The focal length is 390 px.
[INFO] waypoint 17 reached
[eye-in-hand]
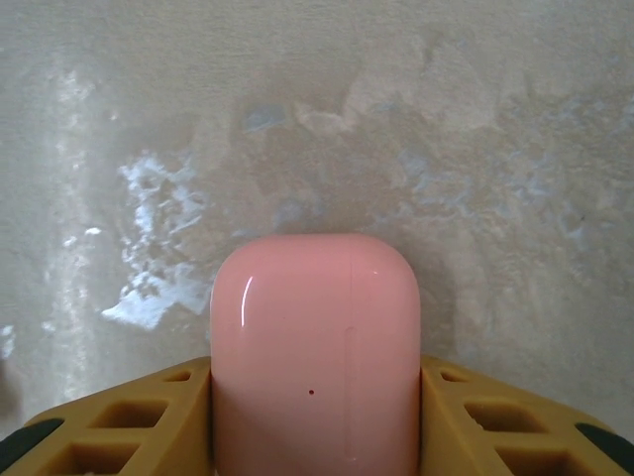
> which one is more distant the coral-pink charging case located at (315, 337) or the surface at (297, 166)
The surface at (297, 166) is the more distant one.
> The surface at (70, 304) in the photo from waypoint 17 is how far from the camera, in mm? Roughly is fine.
99mm from the camera.
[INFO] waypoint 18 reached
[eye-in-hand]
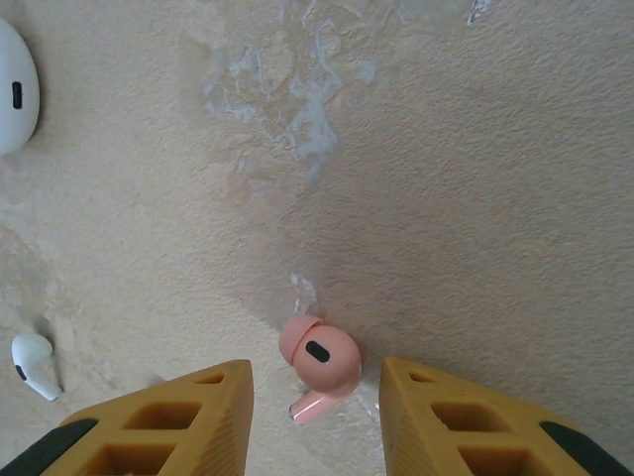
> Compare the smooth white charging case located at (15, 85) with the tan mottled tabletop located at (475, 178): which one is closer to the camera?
The closer one is the tan mottled tabletop.
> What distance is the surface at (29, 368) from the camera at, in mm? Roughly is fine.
Approximately 163mm.
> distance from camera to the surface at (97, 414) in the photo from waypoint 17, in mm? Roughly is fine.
I'd estimate 67mm.
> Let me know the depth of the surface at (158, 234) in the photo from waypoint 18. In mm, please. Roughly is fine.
Maybe 125mm.
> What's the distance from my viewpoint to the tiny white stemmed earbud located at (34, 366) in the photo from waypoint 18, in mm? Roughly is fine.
Its depth is about 165mm.
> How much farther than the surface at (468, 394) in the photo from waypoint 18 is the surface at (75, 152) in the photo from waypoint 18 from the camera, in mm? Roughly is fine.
Roughly 64mm farther from the camera.
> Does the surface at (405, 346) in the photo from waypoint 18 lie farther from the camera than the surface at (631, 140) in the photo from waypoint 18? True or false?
true
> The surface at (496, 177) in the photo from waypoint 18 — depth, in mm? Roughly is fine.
That's 76mm.
